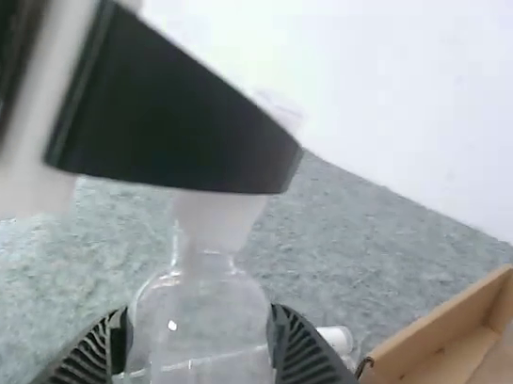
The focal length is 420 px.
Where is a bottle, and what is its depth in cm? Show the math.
Pixel: (198, 383)
Opposite edges: (130, 321), (268, 321)
Size in the image = 268 − 130 = 138 px
True size ≈ 3.9 cm
Distance from the camera = focal length × true size ÷ size in the image = 420 × 3.9 ÷ 138 = 11.9 cm
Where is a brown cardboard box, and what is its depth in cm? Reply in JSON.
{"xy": [413, 376], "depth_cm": 26.3}
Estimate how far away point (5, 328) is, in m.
0.257
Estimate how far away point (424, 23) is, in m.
0.401
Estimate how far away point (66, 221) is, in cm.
35.2
